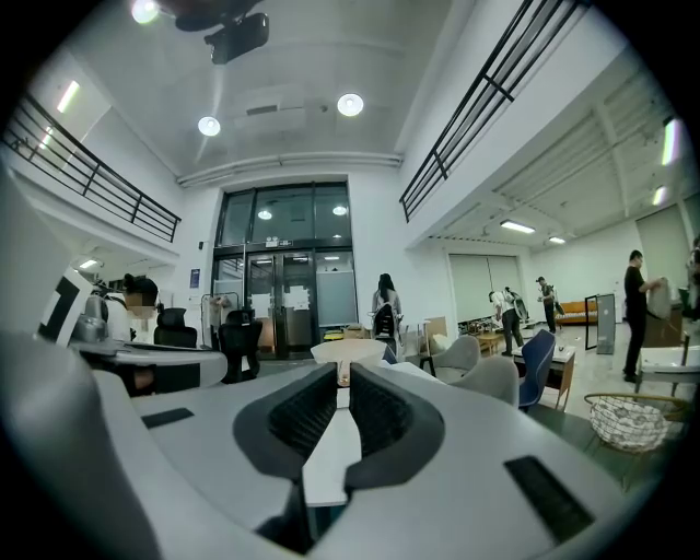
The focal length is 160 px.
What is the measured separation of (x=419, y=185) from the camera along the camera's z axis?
9.330ft

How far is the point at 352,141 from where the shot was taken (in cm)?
329.6

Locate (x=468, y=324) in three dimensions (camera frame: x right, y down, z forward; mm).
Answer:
(3001, 1029, 3401)

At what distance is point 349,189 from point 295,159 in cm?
151.5

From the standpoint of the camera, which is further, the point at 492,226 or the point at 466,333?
the point at 466,333

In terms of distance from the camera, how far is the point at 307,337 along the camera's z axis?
3378 millimetres

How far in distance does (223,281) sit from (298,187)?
3.045 meters

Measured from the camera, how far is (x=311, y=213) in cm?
384.9

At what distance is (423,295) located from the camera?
3.340 meters

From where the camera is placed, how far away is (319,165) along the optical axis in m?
3.645

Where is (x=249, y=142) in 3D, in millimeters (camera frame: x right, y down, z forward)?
(-2271, -3324, 2896)

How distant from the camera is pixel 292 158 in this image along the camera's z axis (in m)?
3.279

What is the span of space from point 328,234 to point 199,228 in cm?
326.7

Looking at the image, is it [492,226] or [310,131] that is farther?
[310,131]

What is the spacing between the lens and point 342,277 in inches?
143.32

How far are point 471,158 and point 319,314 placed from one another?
3.642 meters
